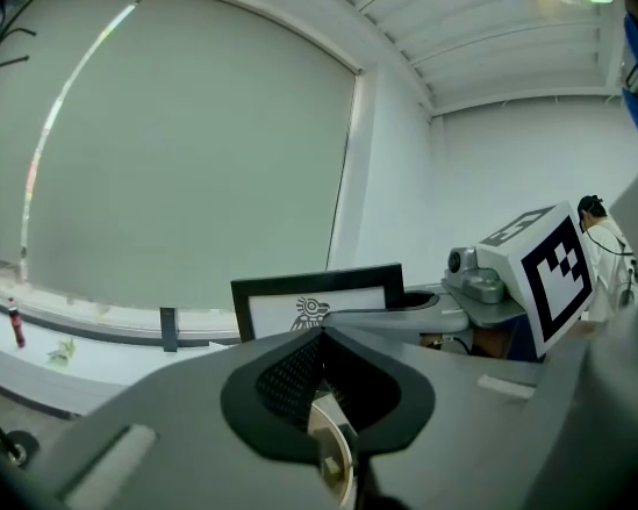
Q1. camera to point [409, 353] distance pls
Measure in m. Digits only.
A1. 0.067

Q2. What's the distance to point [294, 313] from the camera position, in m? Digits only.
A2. 0.132

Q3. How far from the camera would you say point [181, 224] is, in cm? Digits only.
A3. 70.1

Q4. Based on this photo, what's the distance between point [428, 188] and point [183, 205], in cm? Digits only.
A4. 207.5

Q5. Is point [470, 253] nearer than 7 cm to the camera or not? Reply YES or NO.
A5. NO

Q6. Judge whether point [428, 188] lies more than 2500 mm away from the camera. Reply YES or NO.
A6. NO

